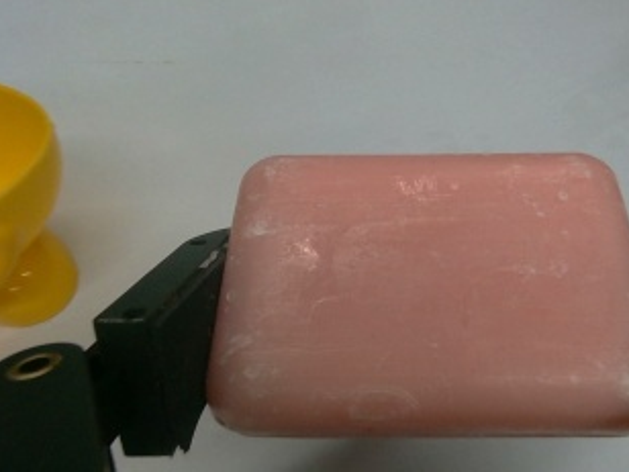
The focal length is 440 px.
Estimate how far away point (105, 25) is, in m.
0.232
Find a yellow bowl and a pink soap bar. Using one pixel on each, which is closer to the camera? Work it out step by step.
Yellow bowl: at (11, 268), depth ≈ 11.9 cm
Pink soap bar: at (436, 313), depth ≈ 7.0 cm
Comparison: 7.0 < 11.9
Closer: pink soap bar
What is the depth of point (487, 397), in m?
0.065
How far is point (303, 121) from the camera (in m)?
0.204
